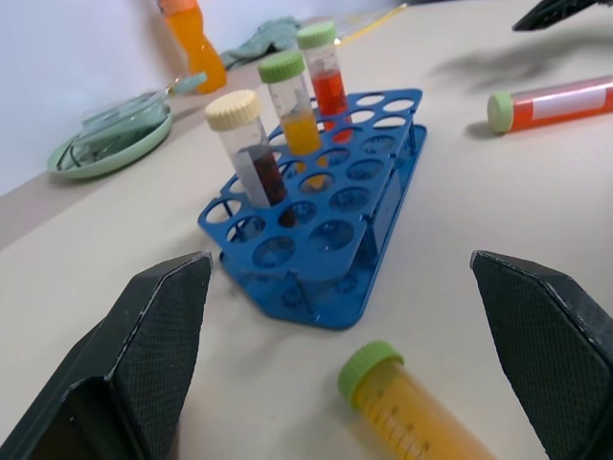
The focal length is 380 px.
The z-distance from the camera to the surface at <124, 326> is 6.4 cm.
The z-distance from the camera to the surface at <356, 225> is 22.4 cm.
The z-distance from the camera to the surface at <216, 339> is 24.6 cm.
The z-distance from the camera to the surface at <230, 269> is 29.1 cm.
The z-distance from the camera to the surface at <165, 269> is 8.0 cm.
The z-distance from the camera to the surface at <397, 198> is 28.7 cm.
